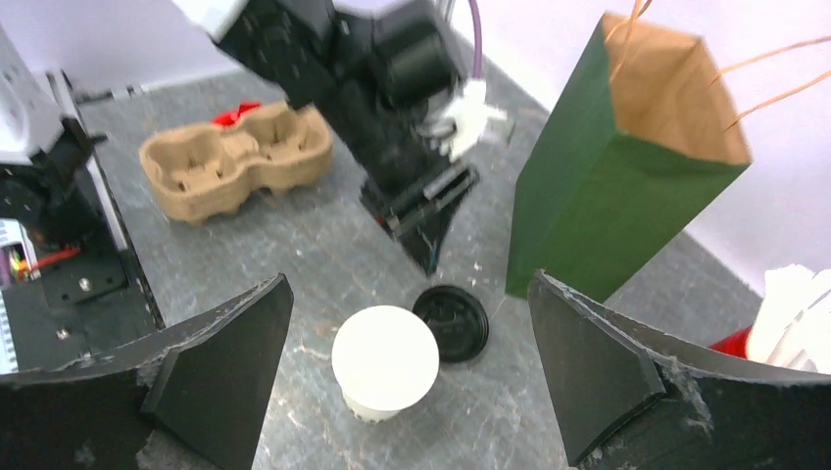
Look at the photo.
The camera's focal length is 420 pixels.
Can the hand, opened 15 cm, get around the white paper cup seen at (385, 348)? Answer yes or no.
Answer:
Yes.
Find the distance between the white paper cup seen at (385, 348) and the camera.
Answer:
Its depth is about 36.1 cm.
distance camera the black lid seen at (448, 308)
Answer:
Depth: 50.4 cm.
How far is the white paper cup seen at (385, 348) located from the black lid seen at (448, 308)?
Answer:
It's about 15.8 cm.
